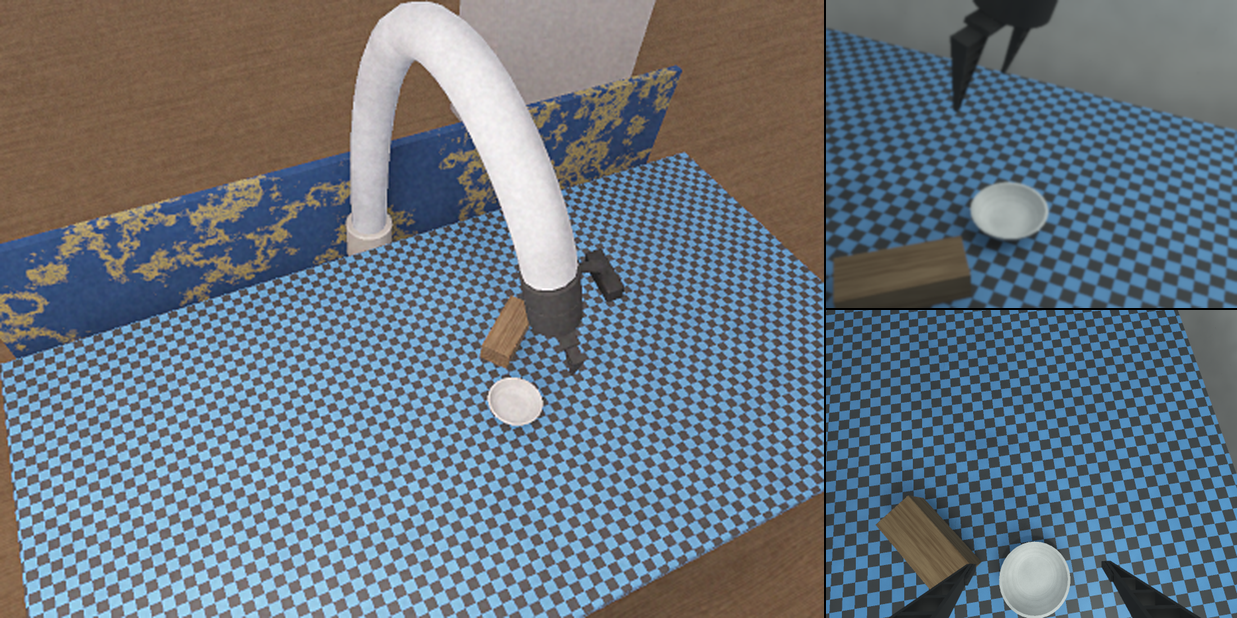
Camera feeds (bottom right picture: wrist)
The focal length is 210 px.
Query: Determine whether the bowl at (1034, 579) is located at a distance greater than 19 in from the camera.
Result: nope
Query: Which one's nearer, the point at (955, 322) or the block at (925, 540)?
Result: block at (925, 540)
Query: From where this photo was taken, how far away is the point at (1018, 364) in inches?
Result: 14.1
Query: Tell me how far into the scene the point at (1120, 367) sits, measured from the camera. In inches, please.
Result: 13.7
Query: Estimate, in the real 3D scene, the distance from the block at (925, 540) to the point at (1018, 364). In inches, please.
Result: 11.6
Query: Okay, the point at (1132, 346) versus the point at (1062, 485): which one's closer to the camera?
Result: point at (1062, 485)
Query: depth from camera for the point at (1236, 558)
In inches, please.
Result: 10.5
